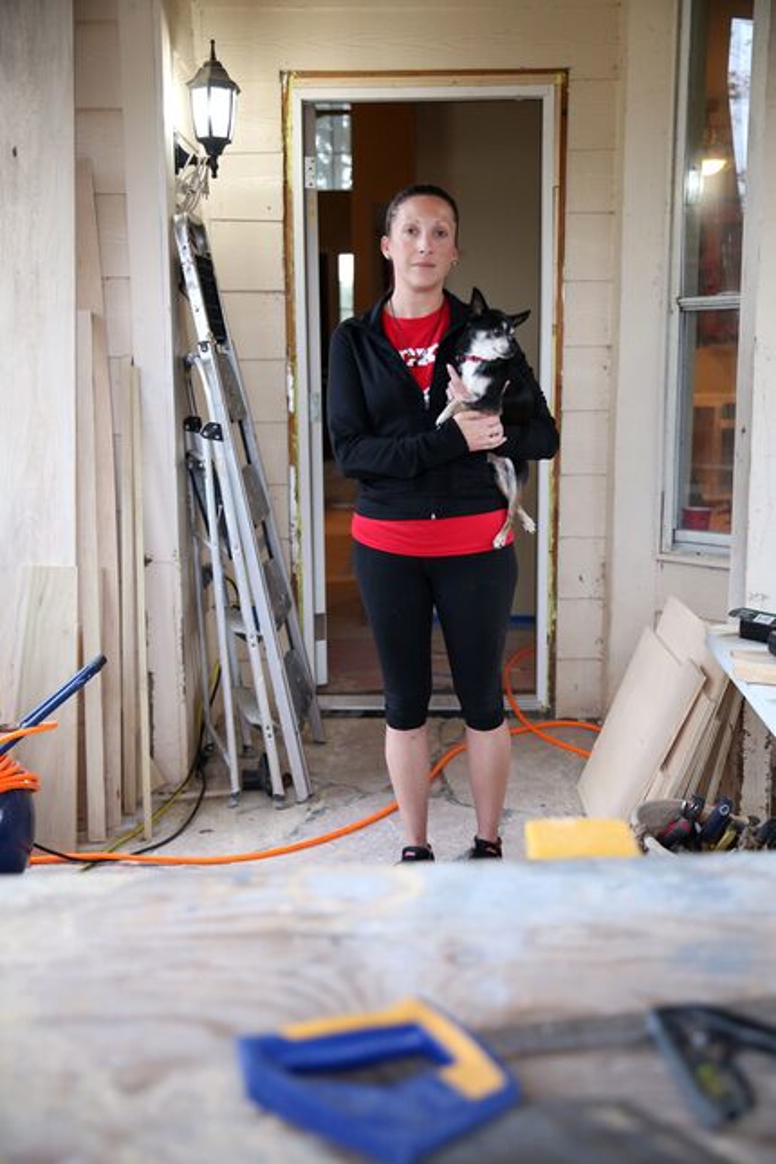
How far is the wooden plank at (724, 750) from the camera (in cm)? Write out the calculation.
Edge pixels: (732, 684), (710, 802)
Real span ≈ 30.3 cm
Span in pixels = √((732 - 710)² + (802 - 684)²) = 120 px
Focal length ≈ 1150 px
Depth = focal length · real span / span in pixels = 1150 · 30.3 / 120 = 290.4 cm
